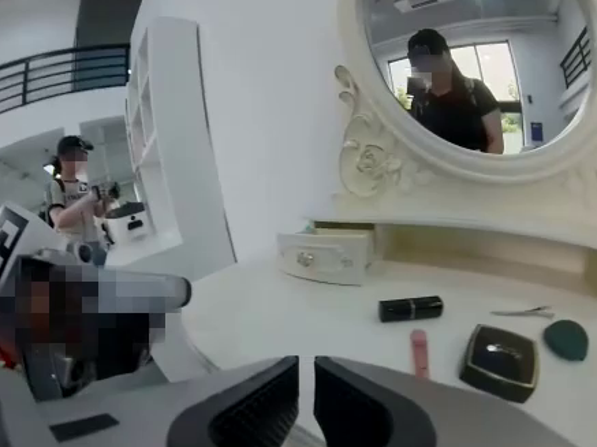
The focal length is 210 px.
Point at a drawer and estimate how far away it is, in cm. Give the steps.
Location: (338, 259)
Edges: (325, 234), (325, 282)
Size in pixels = 282 − 234 = 48 px
Actual size ≈ 7.5 cm
Distance from the camera = focal length × actual size ÷ size in pixels = 210 × 7.5 ÷ 48 = 32.8 cm
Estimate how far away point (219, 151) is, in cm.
85.5
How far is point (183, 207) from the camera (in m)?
0.834
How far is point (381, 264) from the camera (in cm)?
36.4
